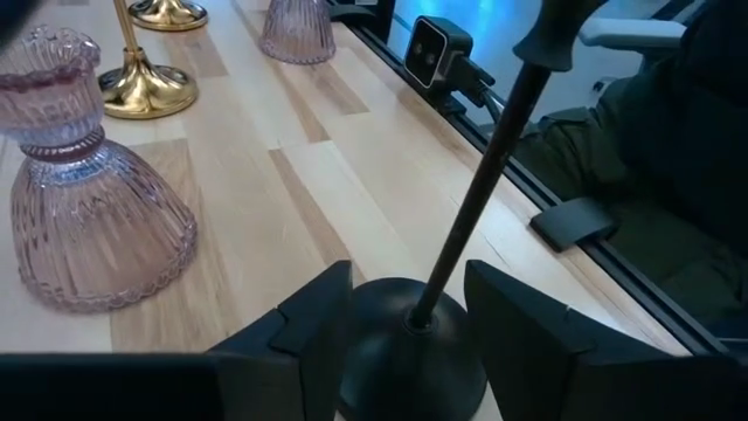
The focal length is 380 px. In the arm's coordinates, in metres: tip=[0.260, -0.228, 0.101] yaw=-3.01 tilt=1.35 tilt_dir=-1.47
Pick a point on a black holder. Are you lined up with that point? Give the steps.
Black holder: at (414, 375)
Where the gripper would land if lowered straight down: (380, 392)
Error right in the picture ≈ 0.013 m
Error up in the picture ≈ 0.005 m
Picture right, in the arm's axes = (cos(yaw), sin(yaw)) = (cos(-3.01), sin(-3.01)) = (-0.991, -0.131)
Picture up, in the arm's axes = (-sin(yaw), cos(yaw)) = (0.131, -0.991)
Move = error right × picture right + error up × picture up = 0.013 × (-0.991, -0.131) + 0.005 × (0.131, -0.991) = (-0.012, -0.007) m
New position = tip + move = (0.260, -0.228) + (-0.012, -0.007) = (0.248, -0.235) m
Distance to move = √((-0.012)² + (-0.007)²) = 0.014 m
Lined up (within 0.02 m)? 0.014 < 0.02, so yes
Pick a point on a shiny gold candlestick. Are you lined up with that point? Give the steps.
Shiny gold candlestick: at (149, 91)
Where the gripper would land if lowered straight down: (380, 392)
Error right in the picture ≈ -0.163 m
Error up in the picture ≈ 0.173 m
Picture right, in the arm's axes = (cos(yaw), sin(yaw)) = (cos(-3.01), sin(-3.01)) = (-0.991, -0.131)
Picture up, in the arm's axes = (-sin(yaw), cos(yaw)) = (0.131, -0.991)
Move = error right × picture right + error up × picture up = -0.163 × (-0.991, -0.131) + 0.173 × (0.131, -0.991) = (0.184, -0.150) m
New position = tip + move = (0.260, -0.228) + (0.184, -0.150) = (0.444, -0.378) m
Distance to move = √(0.184² + (-0.150)²) = 0.237 m
Lined up (within 0.02 m)? 0.237 ≥ 0.02, so no
